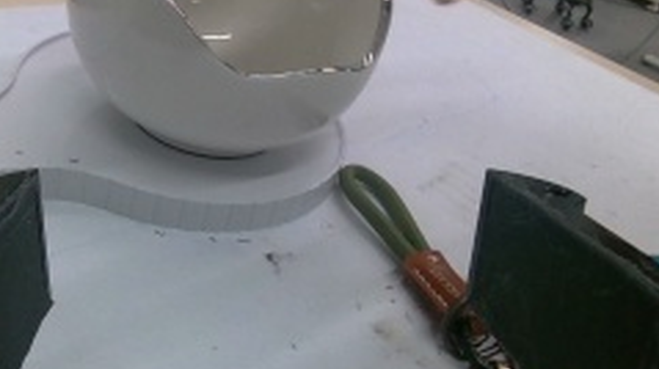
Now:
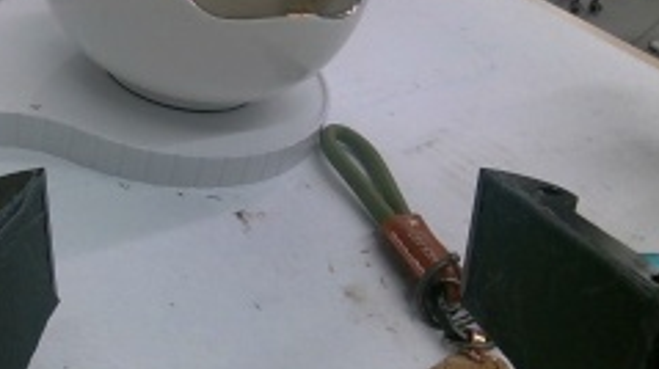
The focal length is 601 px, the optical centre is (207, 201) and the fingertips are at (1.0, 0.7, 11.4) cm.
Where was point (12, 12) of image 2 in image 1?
[43, 67]
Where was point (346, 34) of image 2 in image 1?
[361, 83]
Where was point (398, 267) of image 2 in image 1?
[423, 303]
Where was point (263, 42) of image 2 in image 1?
[284, 92]
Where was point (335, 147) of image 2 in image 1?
[353, 186]
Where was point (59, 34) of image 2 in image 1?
[90, 87]
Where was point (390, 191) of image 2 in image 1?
[409, 228]
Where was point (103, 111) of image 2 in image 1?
[136, 162]
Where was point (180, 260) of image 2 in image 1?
[218, 303]
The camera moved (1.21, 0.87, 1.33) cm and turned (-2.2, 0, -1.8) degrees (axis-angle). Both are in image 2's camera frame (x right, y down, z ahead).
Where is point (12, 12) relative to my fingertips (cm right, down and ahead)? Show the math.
Same point in image 1: (43, 67)
Lens distortion: small
Corrected for the turn = (43, 67) rotated by (2.2, 0, 1.8) degrees = (46, 37)
Parallax in x = 46 - 12 = 34 px
Pixels from centre = 46 - 207 = -161 px
Depth = (focal length * move right - pixels from centre * move ahead) / parallax = (601 * 1.21 - (-161) * 1.33) / 34 = (727.21 - (-214.13)) / 34 = 941.34 / 34 = 27.7 cm
Right of the camera = (x - centre x) * depth / focal length = (12 - 207) * 27.7 / 601 = -9.0 cm
Down from the camera = (y - centre y) * depth / focal length = (12 - 201) * 27.7 / 601 = -8.7 cm
From the fingertips = (right, down, depth) - fingertips = (-9.0, -8.7, 27.7) - (1.0, 0.7, 11.4) = (-10.0, -9.4, 16.3) cm
Between the fingers? no
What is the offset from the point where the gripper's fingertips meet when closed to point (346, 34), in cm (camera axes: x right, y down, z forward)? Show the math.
Same point in image 1: (361, 83)
Lens distortion: small
Corrected for the turn = (361, 83) rotated by (2.2, 0, 1.8) degrees = (366, 64)
Parallax in y = 64 - 34 = 30 px
Pixels from centre = 64 - 201 = -137 px
Depth = (focal length * move down - pixels from centre * move ahead) / parallax = (601 * 0.87 - (-137) * 1.33) / 30 = (522.87 - (-182.21)) / 30 = 705.08 / 30 = 23.5 cm
Right of the camera = (x - centre x) * depth / focal length = (346 - 207) * 23.5 / 601 = 5.4 cm
Down from the camera = (y - centre y) * depth / focal length = (34 - 201) * 23.5 / 601 = -6.5 cm
From the fingertips = (right, down, depth) - fingertips = (5.4, -6.5, 23.5) - (1.0, 0.7, 11.4) = (4.4, -7.2, 12.1) cm
Between the fingers? no
